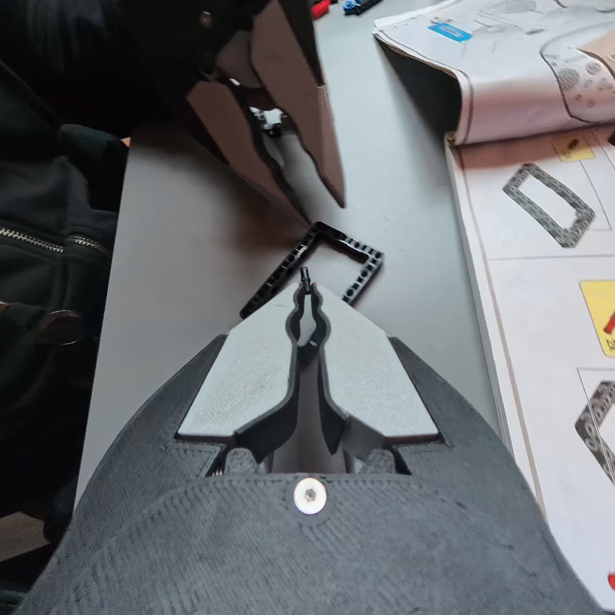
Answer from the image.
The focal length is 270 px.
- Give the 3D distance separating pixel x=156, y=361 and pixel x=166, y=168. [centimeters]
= 19.2
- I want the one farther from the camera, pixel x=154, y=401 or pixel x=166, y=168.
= pixel x=166, y=168
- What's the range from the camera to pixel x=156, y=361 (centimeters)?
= 18.0
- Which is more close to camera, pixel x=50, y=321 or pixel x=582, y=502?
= pixel x=582, y=502
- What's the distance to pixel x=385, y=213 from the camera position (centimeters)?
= 19.6
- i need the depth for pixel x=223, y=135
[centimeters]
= 16.6
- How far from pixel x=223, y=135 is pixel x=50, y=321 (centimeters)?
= 18.9
